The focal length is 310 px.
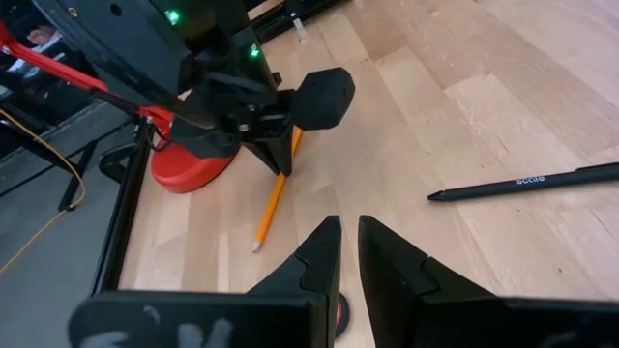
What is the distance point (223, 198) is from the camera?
0.38 m

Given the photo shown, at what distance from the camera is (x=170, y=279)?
34.2cm

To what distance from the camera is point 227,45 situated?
233mm

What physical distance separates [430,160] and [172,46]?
227 millimetres

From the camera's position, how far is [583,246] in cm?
20.4

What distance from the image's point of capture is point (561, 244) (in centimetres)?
20.9

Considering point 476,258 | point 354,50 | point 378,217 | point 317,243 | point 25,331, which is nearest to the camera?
point 317,243

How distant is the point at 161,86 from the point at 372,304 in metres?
0.18

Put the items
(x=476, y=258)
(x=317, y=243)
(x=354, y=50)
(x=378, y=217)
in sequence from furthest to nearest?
(x=354, y=50), (x=378, y=217), (x=476, y=258), (x=317, y=243)

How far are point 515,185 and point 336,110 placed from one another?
14.8cm

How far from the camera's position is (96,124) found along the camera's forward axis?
3216 mm

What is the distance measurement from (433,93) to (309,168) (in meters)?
0.16

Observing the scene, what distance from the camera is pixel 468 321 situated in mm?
41

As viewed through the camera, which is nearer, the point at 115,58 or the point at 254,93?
the point at 115,58

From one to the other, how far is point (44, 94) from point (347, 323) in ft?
14.27

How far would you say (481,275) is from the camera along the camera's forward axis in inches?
8.63

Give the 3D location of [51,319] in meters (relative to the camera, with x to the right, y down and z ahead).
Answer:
(-1.487, 0.812, 1.769)

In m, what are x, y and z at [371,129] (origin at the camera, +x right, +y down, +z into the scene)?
(0.065, -0.053, 0.342)

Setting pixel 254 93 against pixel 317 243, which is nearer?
pixel 317 243

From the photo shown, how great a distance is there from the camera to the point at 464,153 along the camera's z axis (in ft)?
0.91

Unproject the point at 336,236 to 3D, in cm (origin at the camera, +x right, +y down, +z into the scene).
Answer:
(0.7, 1.7, 8.8)

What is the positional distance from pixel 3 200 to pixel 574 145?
4.38m

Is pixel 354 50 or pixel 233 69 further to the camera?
pixel 354 50
